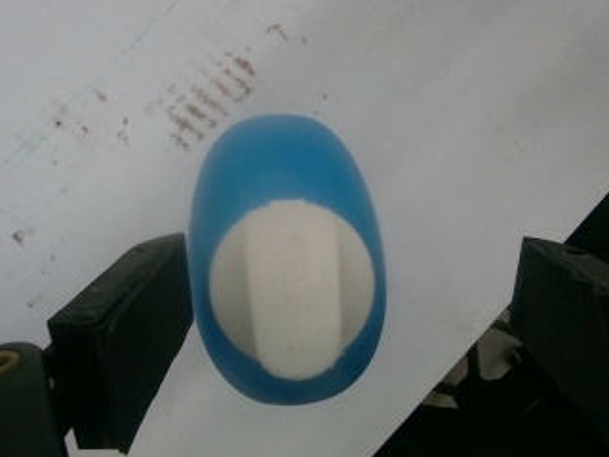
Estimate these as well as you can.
**Which is at a greater distance from the camera, pixel (23, 77) or pixel (587, 315)?**
pixel (23, 77)

**Now find how far pixel (547, 166) is from pixel (23, 77).**
35.3 cm

**What is the distance between the camera and pixel (179, 172)?**
26.5 cm

**Depth estimate for pixel (568, 52), please.**
29.1 cm

**Distance from pixel (587, 315) to pixel (358, 25)?**
25.9 cm

**From where this photo was taken, how far away is pixel (471, 320)?**
27.5 cm

